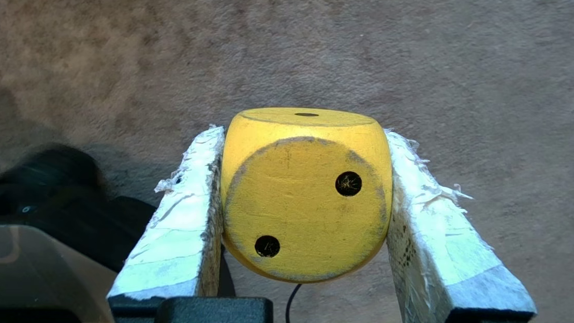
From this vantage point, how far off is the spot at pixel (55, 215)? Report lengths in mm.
296 mm.

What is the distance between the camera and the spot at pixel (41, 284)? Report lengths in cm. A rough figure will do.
30 cm.

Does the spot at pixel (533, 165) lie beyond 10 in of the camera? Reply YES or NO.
YES.

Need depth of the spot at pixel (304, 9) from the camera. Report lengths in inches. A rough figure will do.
17 in.

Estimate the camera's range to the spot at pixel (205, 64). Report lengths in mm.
466 mm.

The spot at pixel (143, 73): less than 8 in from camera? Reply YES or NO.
NO.

